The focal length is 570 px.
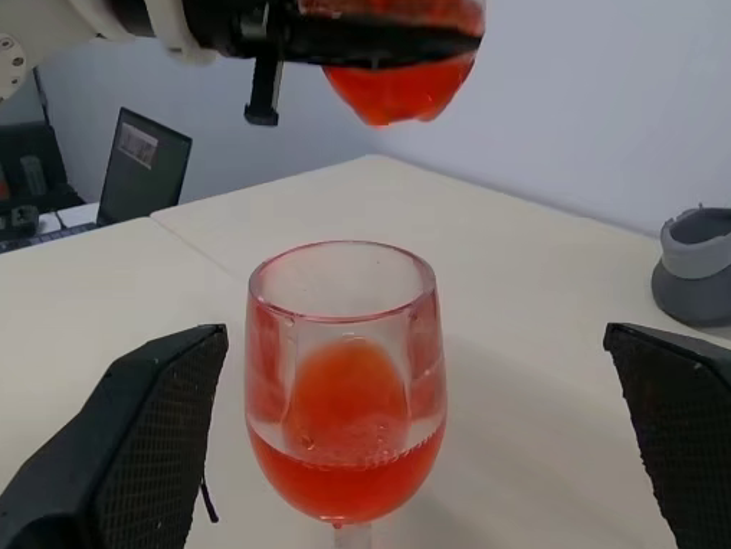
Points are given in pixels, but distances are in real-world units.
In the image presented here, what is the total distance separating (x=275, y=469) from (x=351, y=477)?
25 millimetres

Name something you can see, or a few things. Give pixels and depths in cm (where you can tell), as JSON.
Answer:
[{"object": "red drink", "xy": [344, 440], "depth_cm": 17.1}, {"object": "bottle", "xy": [402, 87]}]

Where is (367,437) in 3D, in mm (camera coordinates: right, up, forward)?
(1, -49, 172)

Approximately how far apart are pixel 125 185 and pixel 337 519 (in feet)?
2.996

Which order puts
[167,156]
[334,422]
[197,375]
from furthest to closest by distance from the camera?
[167,156] → [334,422] → [197,375]

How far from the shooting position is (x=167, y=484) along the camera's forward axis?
0.237ft

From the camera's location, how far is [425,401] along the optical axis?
0.606ft

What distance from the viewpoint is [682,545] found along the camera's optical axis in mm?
80

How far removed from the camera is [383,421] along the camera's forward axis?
0.173 meters

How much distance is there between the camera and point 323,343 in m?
0.166

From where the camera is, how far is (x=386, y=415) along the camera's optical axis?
6.84 inches

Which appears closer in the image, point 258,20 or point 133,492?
point 133,492

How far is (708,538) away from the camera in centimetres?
7.4

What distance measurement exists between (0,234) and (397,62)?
1.004 m

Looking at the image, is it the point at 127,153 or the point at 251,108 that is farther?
the point at 127,153

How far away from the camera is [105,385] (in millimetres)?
71

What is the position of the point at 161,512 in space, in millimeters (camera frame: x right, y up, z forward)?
(-26, -30, 71)

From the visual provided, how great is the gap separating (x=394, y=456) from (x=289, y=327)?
0.052 m
